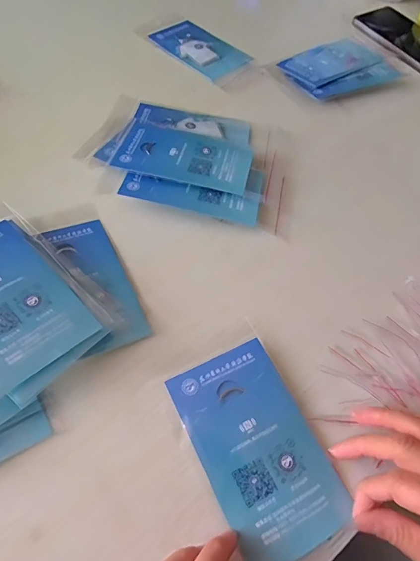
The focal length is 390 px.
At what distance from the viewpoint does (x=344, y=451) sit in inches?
10.29

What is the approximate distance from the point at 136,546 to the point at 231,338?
0.498 feet

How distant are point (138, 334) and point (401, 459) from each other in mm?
203

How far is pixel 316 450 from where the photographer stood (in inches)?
10.59

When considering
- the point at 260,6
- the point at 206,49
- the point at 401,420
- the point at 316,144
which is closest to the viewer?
the point at 401,420

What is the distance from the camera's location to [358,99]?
48.5cm

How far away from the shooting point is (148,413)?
0.278 metres

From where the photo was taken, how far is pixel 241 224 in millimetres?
371

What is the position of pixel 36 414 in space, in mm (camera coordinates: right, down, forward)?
(-125, 96, 277)

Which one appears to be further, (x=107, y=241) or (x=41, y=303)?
(x=107, y=241)

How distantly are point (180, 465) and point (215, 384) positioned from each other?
0.059 meters

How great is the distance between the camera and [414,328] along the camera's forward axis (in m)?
0.325

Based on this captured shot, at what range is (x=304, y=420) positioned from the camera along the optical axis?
27.8 cm

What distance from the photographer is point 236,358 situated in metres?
0.298

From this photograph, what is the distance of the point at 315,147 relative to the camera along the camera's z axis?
0.445 m

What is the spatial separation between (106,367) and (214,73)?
1.386ft

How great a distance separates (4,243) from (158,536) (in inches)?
9.73

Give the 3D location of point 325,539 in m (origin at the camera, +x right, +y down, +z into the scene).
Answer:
(0.074, 0.165, 0.246)

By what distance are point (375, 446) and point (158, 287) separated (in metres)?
0.204

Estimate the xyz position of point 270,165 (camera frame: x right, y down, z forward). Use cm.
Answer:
(6.5, -12.4, 41.5)

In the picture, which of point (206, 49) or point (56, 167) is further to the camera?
point (206, 49)

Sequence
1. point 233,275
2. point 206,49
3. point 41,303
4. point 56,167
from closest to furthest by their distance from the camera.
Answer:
1. point 41,303
2. point 233,275
3. point 56,167
4. point 206,49

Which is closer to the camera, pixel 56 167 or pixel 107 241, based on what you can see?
pixel 107 241
